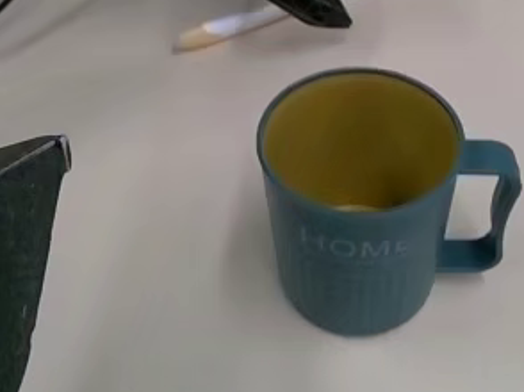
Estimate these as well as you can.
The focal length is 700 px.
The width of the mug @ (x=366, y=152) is 3.8 inches.
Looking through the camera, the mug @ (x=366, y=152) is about 12.2 inches away.
